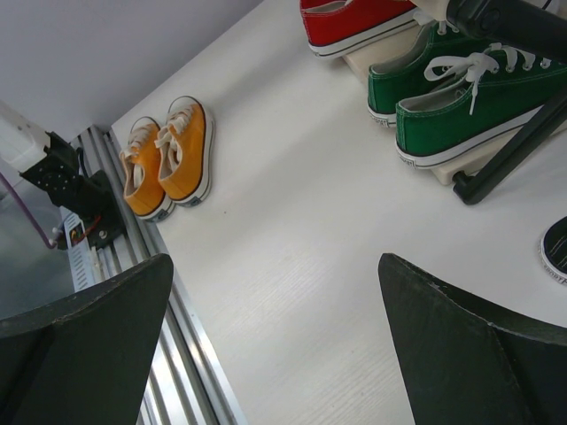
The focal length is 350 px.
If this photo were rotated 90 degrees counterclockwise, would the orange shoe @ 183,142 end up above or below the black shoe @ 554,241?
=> Below
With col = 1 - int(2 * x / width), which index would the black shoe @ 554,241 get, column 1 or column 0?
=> Column 0
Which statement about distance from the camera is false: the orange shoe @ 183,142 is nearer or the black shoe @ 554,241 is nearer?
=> The orange shoe is nearer
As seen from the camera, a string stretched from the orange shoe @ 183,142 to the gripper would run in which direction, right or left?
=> Right
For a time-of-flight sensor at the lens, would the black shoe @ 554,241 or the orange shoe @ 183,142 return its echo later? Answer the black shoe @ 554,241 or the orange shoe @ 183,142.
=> The orange shoe
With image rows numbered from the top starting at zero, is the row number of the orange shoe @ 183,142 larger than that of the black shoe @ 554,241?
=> No
